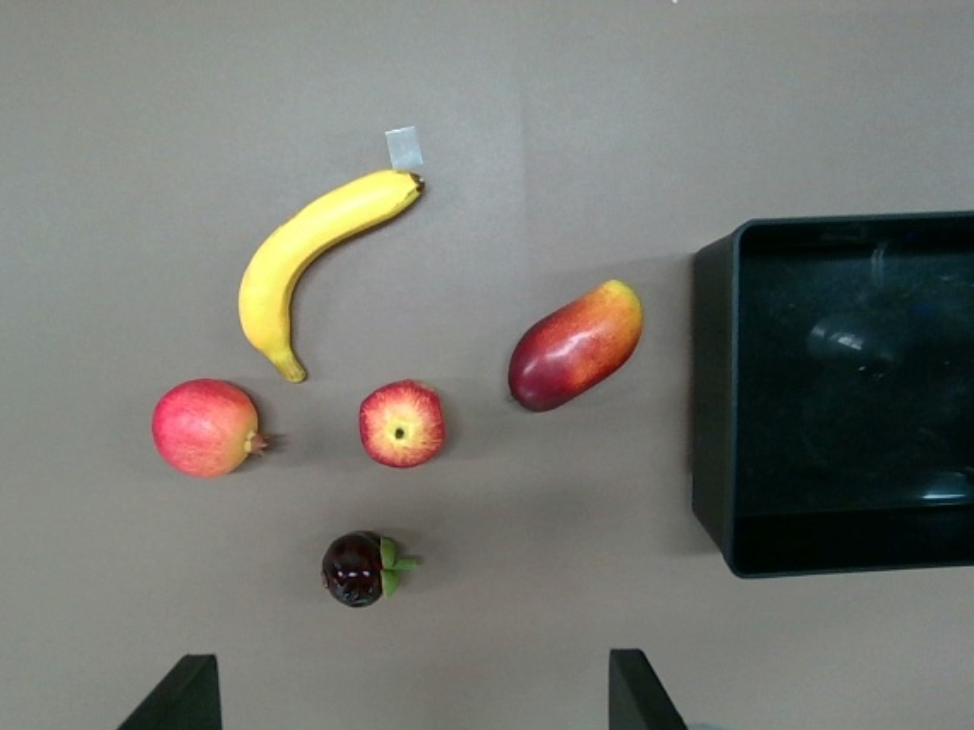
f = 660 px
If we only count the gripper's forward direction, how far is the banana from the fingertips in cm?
34.0 cm along the approach axis.
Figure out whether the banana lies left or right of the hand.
Left!
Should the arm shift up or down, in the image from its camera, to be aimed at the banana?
It's up.
